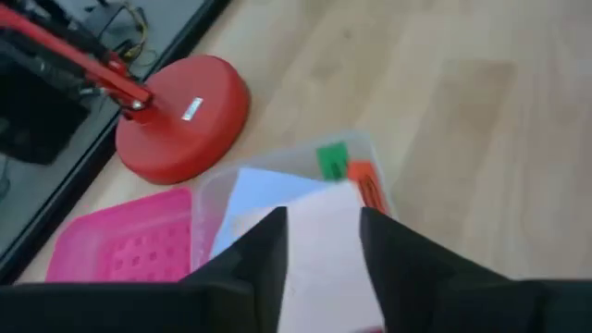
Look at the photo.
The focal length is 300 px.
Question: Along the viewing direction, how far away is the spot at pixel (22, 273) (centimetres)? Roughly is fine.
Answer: ~29 centimetres.

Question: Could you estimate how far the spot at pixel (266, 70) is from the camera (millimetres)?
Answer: ~318 millimetres.

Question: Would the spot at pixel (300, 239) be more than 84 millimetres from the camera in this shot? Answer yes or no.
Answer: Yes.

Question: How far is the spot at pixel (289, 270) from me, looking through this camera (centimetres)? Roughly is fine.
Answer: ~16 centimetres.

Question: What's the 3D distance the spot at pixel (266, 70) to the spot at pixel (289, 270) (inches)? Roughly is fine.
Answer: ~9 inches.

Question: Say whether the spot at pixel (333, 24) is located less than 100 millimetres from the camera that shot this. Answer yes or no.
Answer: No.

